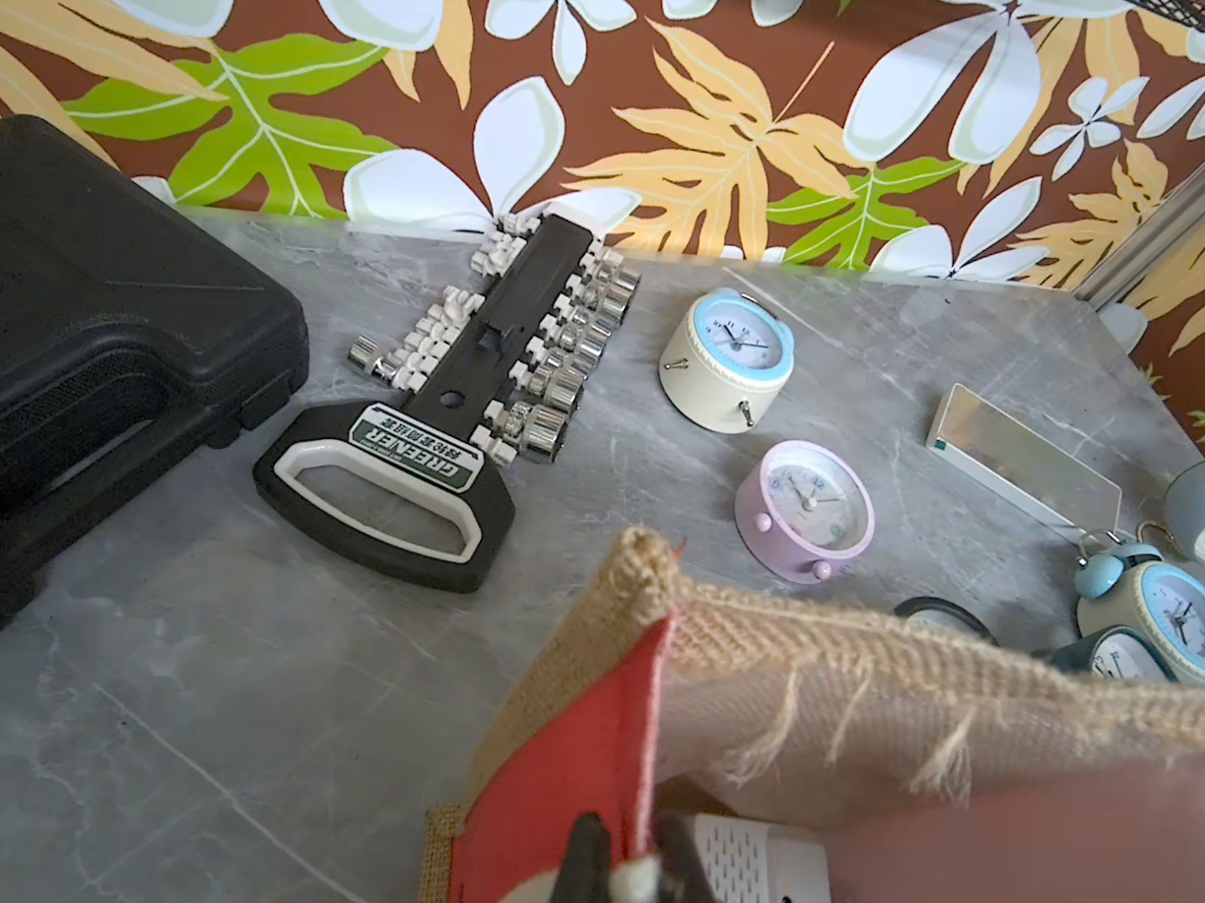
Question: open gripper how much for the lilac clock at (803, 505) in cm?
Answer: 7.9

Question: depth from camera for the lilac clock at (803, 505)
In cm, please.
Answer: 43.4

